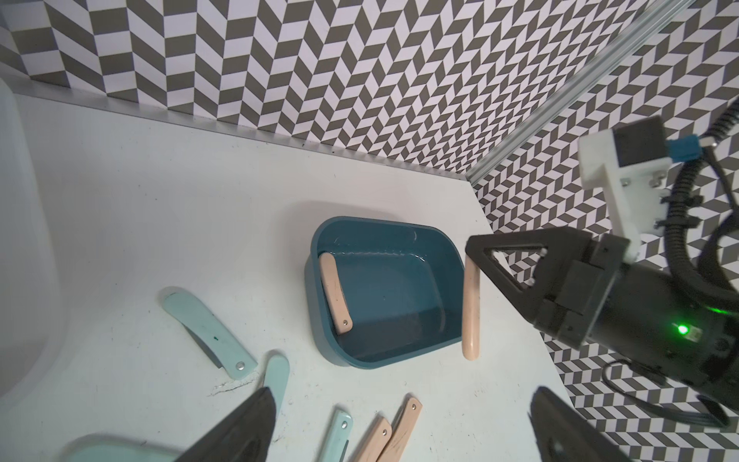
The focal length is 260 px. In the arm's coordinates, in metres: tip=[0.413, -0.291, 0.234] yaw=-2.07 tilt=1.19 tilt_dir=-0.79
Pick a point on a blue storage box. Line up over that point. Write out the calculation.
Blue storage box: at (398, 262)
Spot straight below the gripper: (256, 425)
Offset right in the image ≈ 0.160 m
Offset up in the image ≈ 0.219 m
Image right, in the arm's axes = (cos(yaw), sin(yaw)) = (cos(-2.07), sin(-2.07)) = (-0.479, -0.878)
Image up, in the arm's axes = (-sin(yaw), cos(yaw)) = (0.878, -0.479)
Move = offset right × image right + offset up × image up = 0.160 × (-0.479, -0.878) + 0.219 × (0.878, -0.479) = (0.116, -0.245) m
Goal = tip + move = (0.413, -0.291) + (0.116, -0.245) = (0.529, -0.536) m
Distance to move = √(0.116² + (-0.245)²) = 0.271 m
Lined up before the move (within 0.02 m)? 0.271 ≥ 0.02, so no
